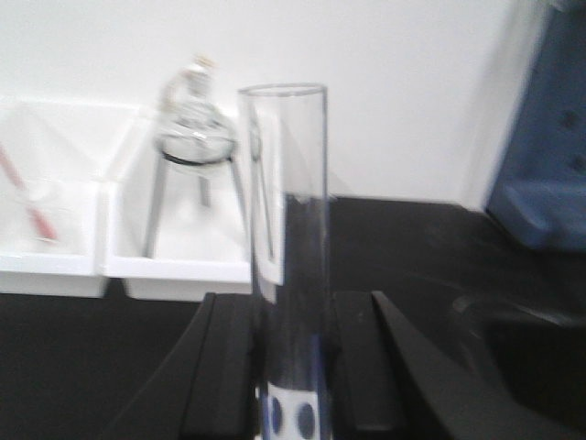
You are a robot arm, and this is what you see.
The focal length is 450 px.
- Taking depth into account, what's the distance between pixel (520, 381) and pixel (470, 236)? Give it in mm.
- 209 mm
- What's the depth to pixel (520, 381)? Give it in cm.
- 42.5 cm
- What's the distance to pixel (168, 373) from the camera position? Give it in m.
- 0.081 m
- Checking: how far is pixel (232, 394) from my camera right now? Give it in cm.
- 7.9 cm
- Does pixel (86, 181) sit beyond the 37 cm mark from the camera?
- yes
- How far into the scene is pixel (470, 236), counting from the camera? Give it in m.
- 0.592 m
